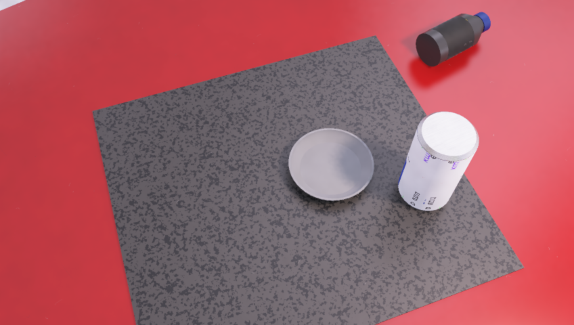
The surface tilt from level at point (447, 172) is 90 degrees.
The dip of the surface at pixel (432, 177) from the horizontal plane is 90 degrees.
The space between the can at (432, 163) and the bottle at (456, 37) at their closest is 17.0 centimetres.
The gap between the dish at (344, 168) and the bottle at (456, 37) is 18.1 centimetres.
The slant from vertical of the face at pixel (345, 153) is 90 degrees.
